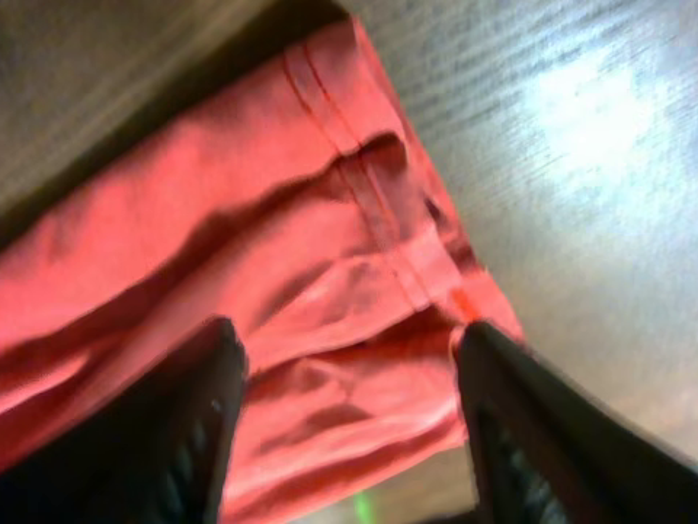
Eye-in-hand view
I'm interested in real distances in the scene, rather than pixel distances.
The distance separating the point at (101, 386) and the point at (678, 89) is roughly 0.217 m.
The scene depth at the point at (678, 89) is 0.144 m.
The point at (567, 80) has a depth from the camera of 0.137 m.
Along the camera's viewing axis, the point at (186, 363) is 0.078 m out.
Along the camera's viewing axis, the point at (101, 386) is 0.171 m out.
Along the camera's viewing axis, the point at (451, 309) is 0.179 m out.
